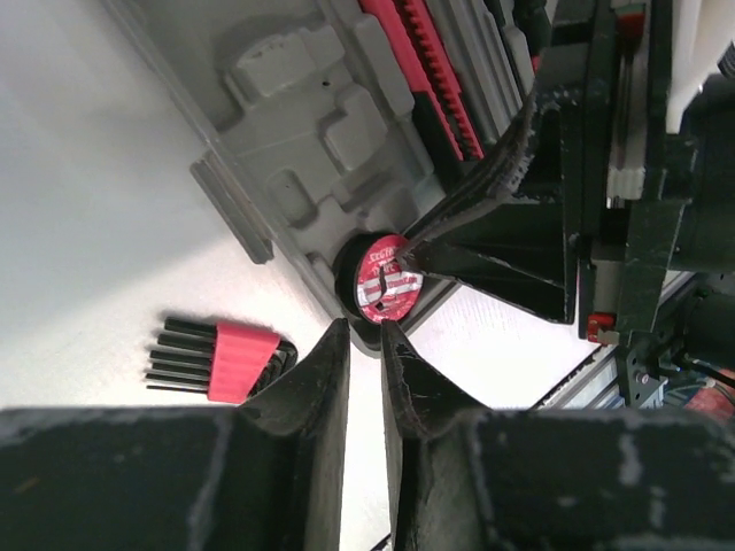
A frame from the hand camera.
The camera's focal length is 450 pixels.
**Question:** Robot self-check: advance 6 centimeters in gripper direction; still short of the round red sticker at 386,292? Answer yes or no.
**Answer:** no

